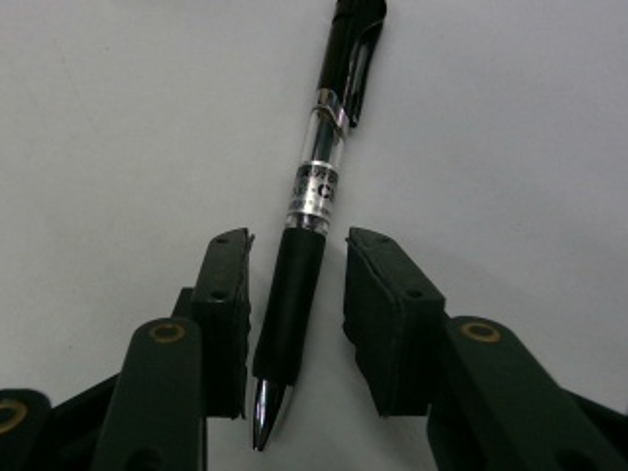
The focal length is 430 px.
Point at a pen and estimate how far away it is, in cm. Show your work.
Location: (289, 303)
Endpoints: (287, 217), (329, 227)
Apparent size = √((329 - 287)² + (227 - 217)²) = 43 px
True size ≈ 1.1 cm
Depth = focal length · true size / apparent size = 430 · 1.1 / 43 = 11.0 cm
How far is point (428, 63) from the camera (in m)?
0.13
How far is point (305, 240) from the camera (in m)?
0.11
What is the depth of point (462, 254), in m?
0.12
